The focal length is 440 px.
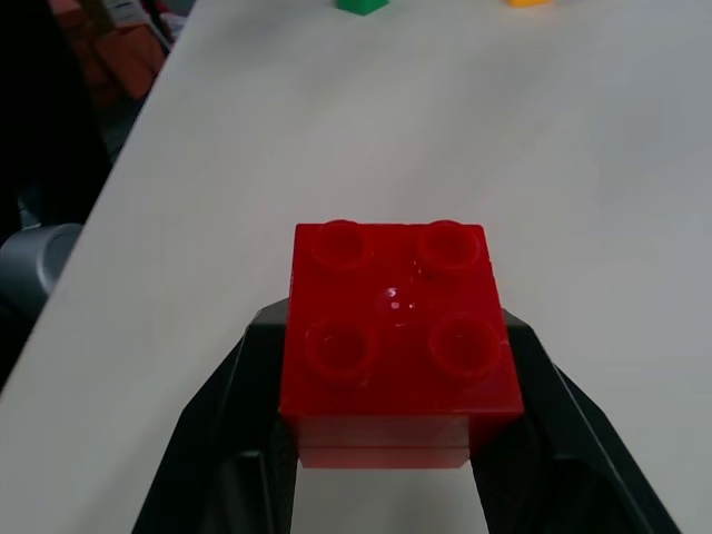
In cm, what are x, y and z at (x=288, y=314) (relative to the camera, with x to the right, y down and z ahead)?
(-0.9, 0.7, 6.7)

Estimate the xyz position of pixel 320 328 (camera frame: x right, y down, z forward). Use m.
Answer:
(-0.004, 0.009, 0.063)

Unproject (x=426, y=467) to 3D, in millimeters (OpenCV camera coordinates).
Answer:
(15, 39, 84)

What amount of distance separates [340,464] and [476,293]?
0.041 m

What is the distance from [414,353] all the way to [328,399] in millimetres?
14

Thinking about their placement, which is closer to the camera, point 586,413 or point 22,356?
point 586,413

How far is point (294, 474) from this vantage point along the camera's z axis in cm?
7.6

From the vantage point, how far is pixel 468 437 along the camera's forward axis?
0.069 meters

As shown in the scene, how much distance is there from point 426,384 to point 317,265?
0.025m

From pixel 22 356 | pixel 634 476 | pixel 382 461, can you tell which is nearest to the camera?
pixel 634 476

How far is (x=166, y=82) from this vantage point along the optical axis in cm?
30.2

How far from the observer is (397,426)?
0.209ft

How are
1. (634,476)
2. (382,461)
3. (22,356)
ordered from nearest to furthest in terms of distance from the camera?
(634,476) < (382,461) < (22,356)

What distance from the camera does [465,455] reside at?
0.252 ft

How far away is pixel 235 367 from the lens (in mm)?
67

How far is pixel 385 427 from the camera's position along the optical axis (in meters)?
0.064

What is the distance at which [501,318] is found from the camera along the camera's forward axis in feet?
0.222

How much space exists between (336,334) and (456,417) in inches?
0.80

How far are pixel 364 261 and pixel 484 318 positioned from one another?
0.067 feet

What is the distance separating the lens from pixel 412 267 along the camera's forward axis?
0.071m

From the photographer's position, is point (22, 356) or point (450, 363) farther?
point (22, 356)

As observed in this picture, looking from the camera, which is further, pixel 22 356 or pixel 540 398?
pixel 22 356
